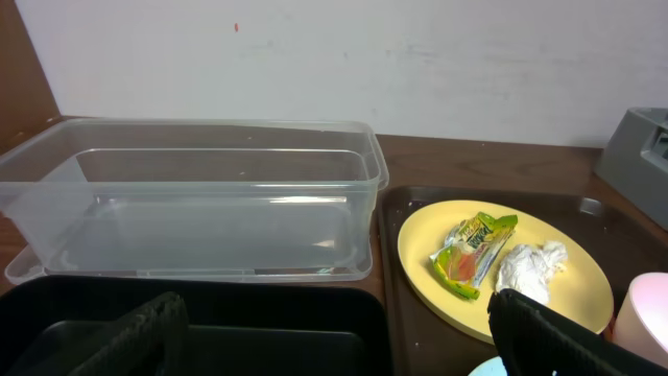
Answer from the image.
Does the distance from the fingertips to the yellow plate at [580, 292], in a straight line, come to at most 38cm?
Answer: yes
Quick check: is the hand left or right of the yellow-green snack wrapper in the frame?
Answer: left
